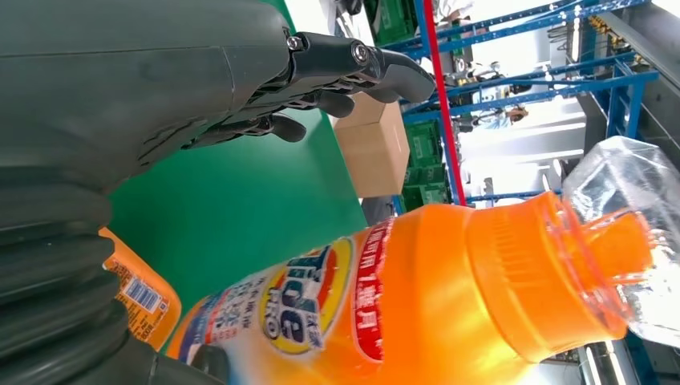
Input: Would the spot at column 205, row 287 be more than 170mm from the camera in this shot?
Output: yes
